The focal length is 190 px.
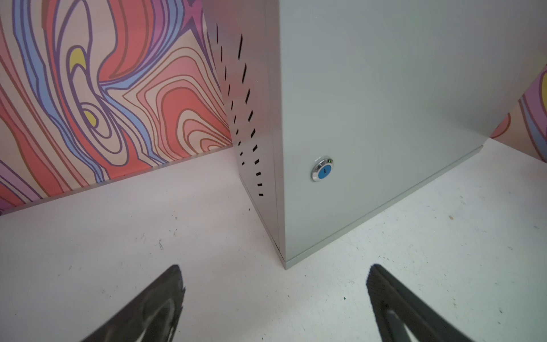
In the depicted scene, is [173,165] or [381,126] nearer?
[381,126]

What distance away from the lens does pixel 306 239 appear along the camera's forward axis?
0.268 meters

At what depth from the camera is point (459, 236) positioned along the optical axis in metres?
0.316

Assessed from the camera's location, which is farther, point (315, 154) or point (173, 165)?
point (173, 165)

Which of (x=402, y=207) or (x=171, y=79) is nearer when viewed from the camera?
(x=402, y=207)

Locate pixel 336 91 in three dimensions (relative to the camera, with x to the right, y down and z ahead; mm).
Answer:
(46, -53, 144)

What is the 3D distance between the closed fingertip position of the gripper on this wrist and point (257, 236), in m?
0.248

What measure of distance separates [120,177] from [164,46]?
1.015 ft

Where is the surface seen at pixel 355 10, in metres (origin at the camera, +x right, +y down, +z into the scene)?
(0.048, -0.088, 0.115)

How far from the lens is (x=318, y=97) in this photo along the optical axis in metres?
0.139

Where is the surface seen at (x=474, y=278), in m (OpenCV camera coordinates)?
(0.284, 0.148, 0.272)

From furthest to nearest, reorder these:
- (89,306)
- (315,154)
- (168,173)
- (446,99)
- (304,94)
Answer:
1. (168,173)
2. (89,306)
3. (446,99)
4. (315,154)
5. (304,94)

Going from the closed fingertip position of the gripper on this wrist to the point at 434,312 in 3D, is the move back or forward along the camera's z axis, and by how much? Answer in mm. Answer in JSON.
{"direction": "back", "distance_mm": 31}

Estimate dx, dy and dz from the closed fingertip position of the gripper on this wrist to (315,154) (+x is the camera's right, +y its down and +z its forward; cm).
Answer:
(3.7, -6.2, 7.9)

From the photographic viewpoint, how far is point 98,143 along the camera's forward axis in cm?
42.7

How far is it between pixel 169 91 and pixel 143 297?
452mm

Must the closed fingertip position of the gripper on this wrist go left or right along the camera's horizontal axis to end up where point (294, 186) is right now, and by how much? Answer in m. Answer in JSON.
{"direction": "right", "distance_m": 0.019}

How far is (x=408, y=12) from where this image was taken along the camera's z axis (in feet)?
0.436

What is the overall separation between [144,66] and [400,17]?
44.8cm

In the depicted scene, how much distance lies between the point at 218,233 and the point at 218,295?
0.093 metres

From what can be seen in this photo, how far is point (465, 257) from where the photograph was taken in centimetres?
29.3

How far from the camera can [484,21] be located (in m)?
0.180

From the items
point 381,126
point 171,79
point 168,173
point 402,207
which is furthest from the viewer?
point 168,173

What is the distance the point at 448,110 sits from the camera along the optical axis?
0.827 ft

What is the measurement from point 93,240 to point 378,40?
496 mm

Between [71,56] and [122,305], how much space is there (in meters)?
0.401

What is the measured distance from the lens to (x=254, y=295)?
10.61 inches
